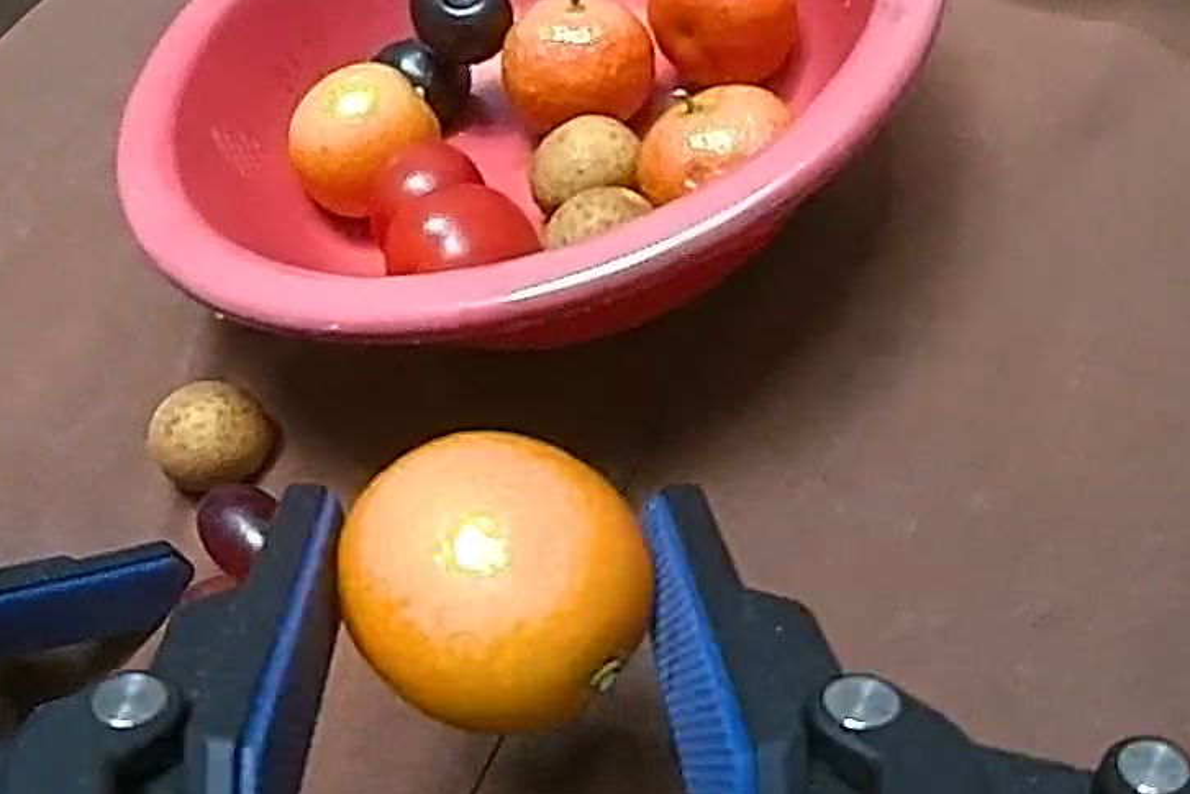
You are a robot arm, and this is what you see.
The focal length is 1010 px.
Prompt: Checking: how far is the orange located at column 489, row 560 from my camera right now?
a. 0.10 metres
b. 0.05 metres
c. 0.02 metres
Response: a

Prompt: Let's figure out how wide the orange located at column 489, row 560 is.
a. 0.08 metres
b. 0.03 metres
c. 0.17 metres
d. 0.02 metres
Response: b

